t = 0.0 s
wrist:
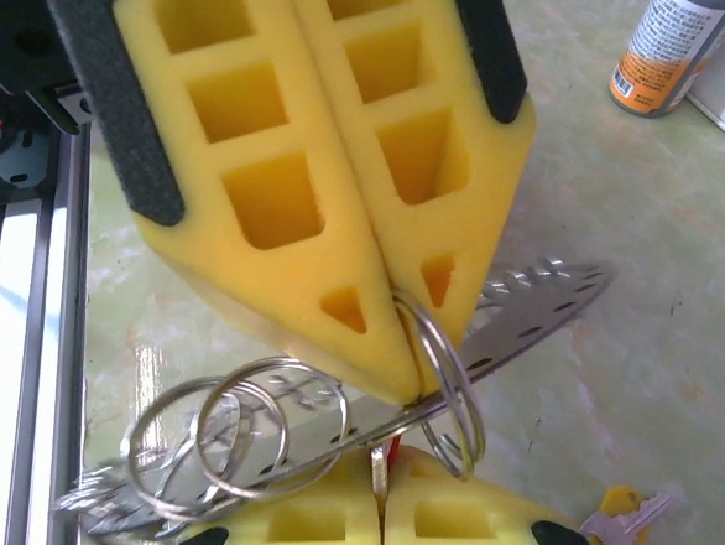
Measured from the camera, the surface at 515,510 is 0.066m away.
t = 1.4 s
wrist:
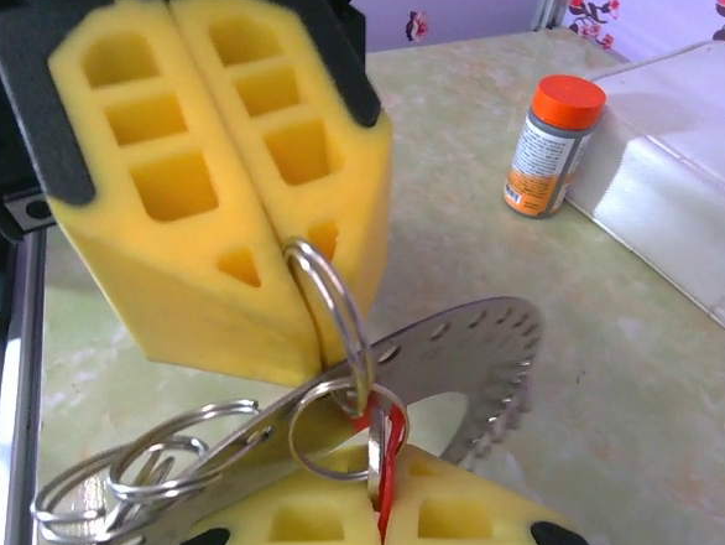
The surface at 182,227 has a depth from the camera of 0.064m.
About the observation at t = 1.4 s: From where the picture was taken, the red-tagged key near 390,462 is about 0.075m away.
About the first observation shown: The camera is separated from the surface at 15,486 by 0.231m.
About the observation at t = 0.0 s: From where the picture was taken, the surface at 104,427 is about 0.243m away.
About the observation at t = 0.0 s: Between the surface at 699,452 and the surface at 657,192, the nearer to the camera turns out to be the surface at 699,452.
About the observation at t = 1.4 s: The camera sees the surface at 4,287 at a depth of 0.347m.
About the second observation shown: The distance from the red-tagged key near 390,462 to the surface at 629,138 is 0.380m.
